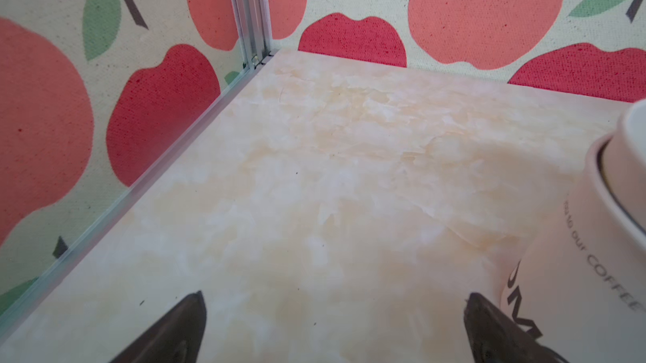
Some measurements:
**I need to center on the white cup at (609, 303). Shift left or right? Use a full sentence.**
Aligning the TCP with the white cup at (609, 303) requires a shift to the right.

